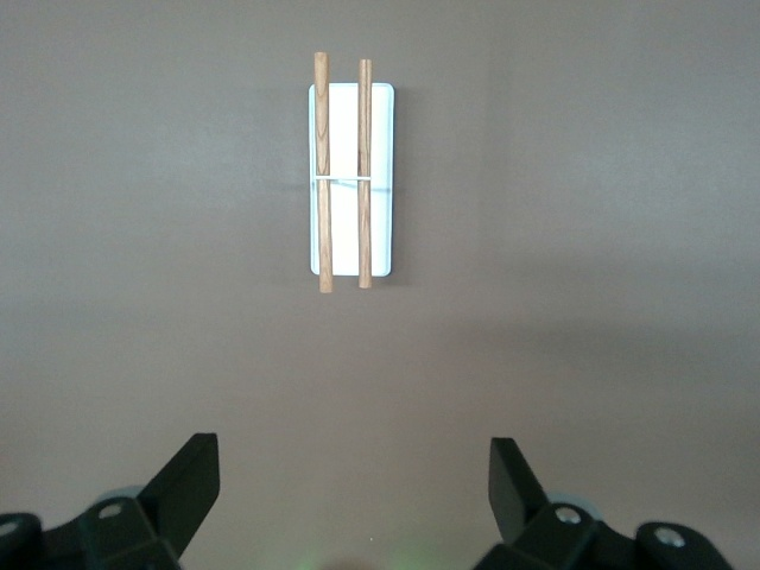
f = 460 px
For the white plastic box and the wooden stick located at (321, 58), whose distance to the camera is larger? The white plastic box.
